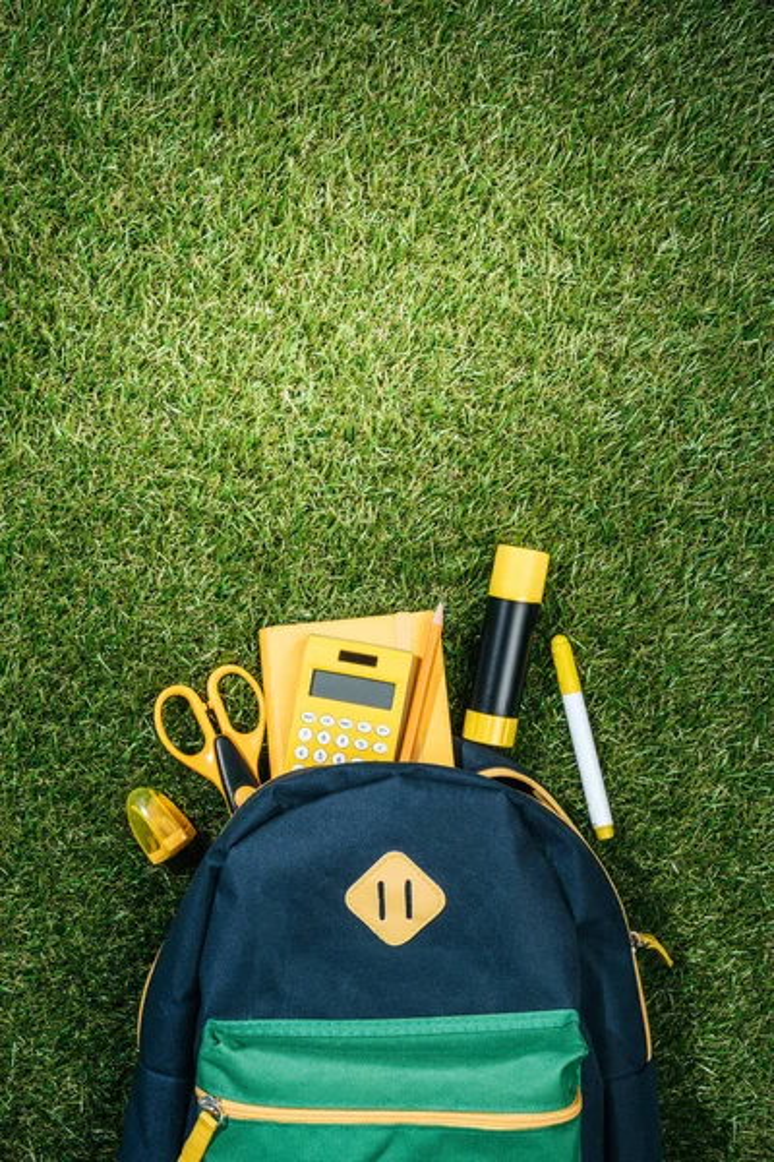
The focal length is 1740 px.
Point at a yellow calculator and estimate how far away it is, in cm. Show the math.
Location: (349, 703)
Opposite edges: (298, 769), (386, 647)
Size in pixels = √((386 − 298)² + (769 − 647)²) = 150 px
True size ≈ 9.5 cm
Distance = focal length × true size ÷ size in pixels = 1740 × 9.5 ÷ 150 = 110.2 cm
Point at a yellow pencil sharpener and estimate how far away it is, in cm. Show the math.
Location: (157, 824)
Opposite edges: (134, 791), (177, 853)
Size in pixels = √((177 − 134)² + (853 − 791)²) = 75 px
True size ≈ 4.8 cm
Distance = focal length × true size ÷ size in pixels = 1740 × 4.8 ÷ 75 = 111.4 cm
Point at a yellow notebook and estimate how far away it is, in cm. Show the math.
Location: (360, 632)
Opposite edges: (262, 669), (446, 682)
Size in pixels = √((446 − 262)² + (682 − 669)²) = 184 px
True size ≈ 12.0 cm
Distance = focal length × true size ÷ size in pixels = 1740 × 12.0 ÷ 184 = 113.5 cm
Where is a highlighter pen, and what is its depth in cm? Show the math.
Location: (581, 738)
Opposite edges: (558, 634), (606, 837)
Size in pixels = √((606 − 558)² + (837 − 634)²) = 209 px
True size ≈ 13.8 cm
Distance = focal length × true size ÷ size in pixels = 1740 × 13.8 ÷ 209 = 114.9 cm
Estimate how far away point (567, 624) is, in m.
1.176
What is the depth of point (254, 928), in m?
1.022
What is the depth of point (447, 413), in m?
1.170
